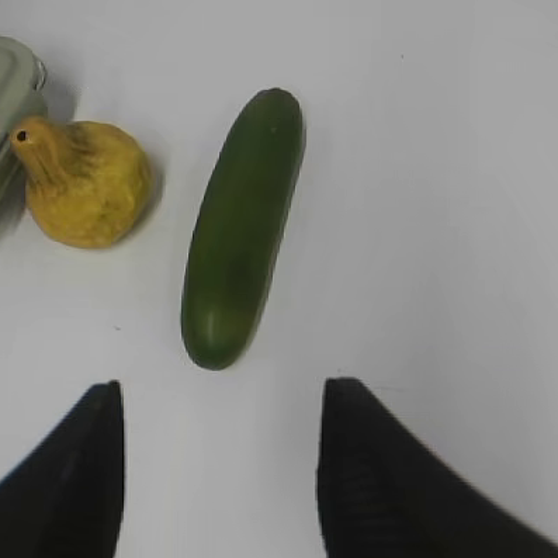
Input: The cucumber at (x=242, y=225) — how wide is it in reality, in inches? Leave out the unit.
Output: 1.9
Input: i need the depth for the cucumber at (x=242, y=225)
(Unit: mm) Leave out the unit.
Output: 367
